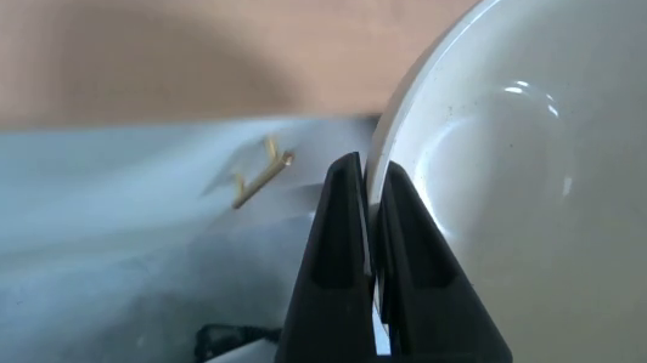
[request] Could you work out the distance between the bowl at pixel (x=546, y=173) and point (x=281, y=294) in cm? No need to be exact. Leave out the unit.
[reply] 92
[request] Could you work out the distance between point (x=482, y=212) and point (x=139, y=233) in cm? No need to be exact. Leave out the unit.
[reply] 52
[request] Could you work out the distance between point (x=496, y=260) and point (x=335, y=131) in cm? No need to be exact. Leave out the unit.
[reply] 21
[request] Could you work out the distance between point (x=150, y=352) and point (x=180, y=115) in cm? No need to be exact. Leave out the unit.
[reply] 80
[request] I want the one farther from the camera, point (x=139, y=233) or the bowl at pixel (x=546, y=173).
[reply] point (x=139, y=233)
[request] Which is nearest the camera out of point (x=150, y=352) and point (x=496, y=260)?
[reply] point (x=496, y=260)
